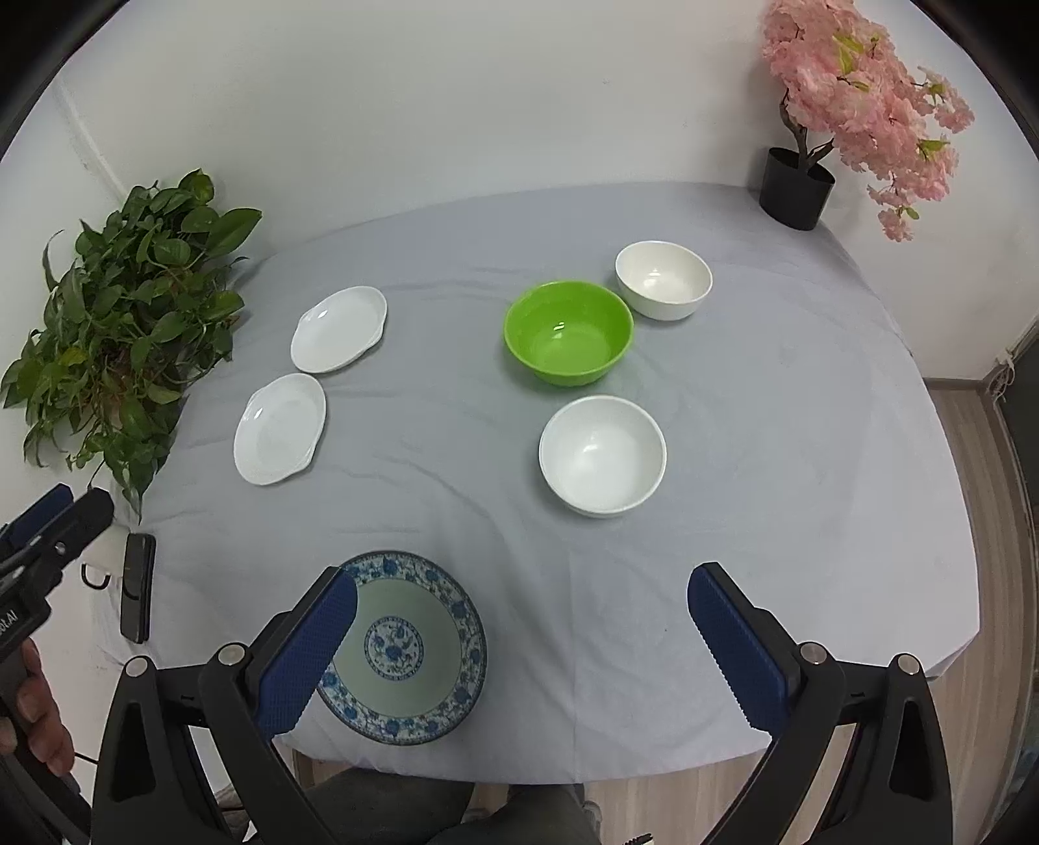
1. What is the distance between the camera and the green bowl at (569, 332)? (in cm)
41.8 centimeters
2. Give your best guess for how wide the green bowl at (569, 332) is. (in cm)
11.6 centimeters
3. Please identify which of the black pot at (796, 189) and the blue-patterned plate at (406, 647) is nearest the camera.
the blue-patterned plate
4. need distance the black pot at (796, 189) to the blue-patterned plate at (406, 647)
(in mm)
823 millimeters
